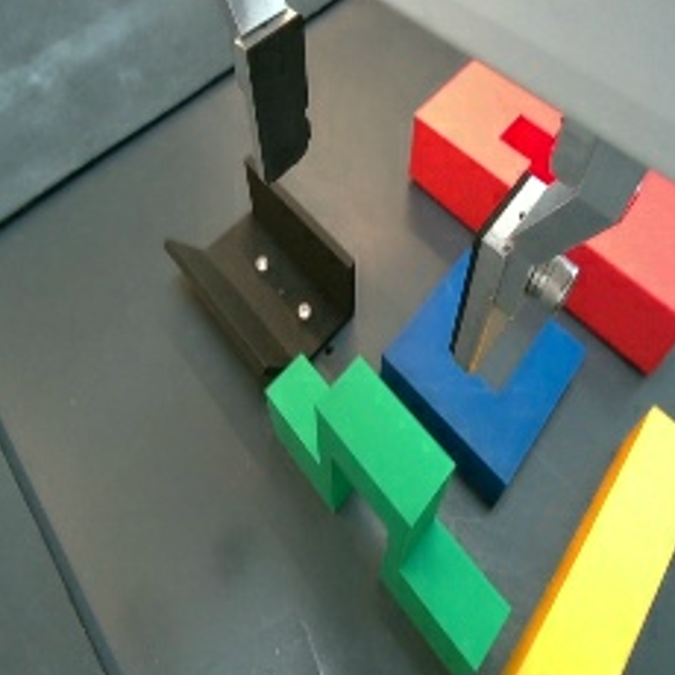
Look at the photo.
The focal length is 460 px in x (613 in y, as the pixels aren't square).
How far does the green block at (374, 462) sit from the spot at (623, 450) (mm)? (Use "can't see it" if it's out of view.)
around 188 mm
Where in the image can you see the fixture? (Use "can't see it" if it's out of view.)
(265, 286)
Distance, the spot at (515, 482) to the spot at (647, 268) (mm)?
around 142 mm
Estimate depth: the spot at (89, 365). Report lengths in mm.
around 342 mm
